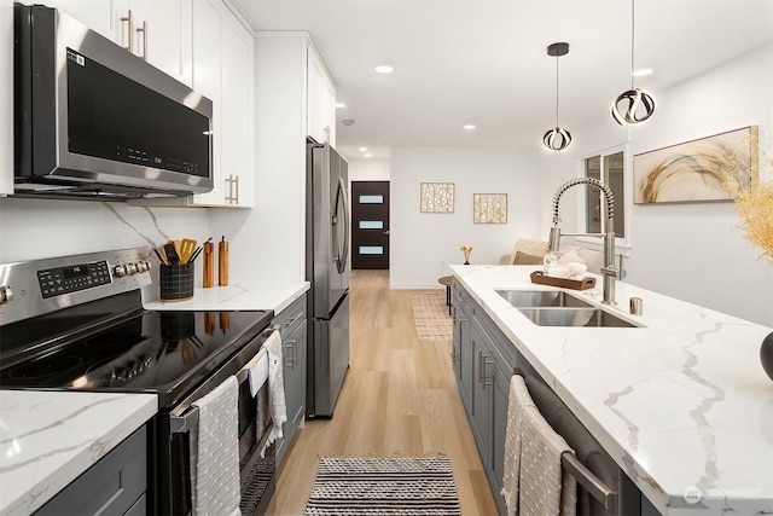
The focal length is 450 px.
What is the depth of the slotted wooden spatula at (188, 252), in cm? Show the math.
Opposite edges: (186, 238), (185, 264)
Real size ~ 12.2 cm
Size in the image = sqrt((186 - 185)**2 + (264 - 238)**2) = 26 px
Depth = focal length * real size / size in the image = 450 * 12.2 / 26 = 211.2 cm
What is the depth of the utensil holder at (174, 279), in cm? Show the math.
Opposite edges: (177, 264), (177, 300)
Real size ~ 16.8 cm
Size in the image = 300 - 264 = 36 px
Depth = focal length * real size / size in the image = 450 * 16.8 / 36 = 210.0 cm
